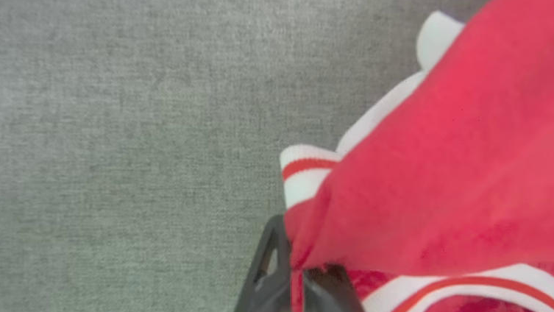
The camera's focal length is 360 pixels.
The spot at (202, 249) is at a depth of 0.145 metres.
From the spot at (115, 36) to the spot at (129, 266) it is 0.090 metres.
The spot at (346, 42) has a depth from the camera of 0.150 metres.
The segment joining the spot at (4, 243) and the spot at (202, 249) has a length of 0.075 metres.
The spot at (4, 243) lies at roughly 0.140 metres from the camera.
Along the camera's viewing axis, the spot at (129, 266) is 0.142 metres out.
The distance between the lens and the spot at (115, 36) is 0.145 metres.
